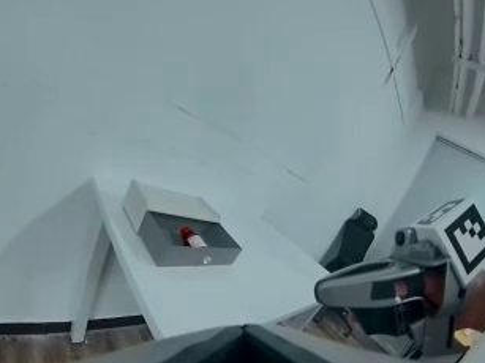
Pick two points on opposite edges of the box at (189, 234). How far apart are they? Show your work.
True span: about 27.4 cm
Opposite edges: (129, 218), (240, 248)
Apparent span = sqrt((240 - 129)^2 + (248 - 218)^2) = 115 px
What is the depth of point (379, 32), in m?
1.101
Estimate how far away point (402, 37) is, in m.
1.271
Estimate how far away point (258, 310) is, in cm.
45.2
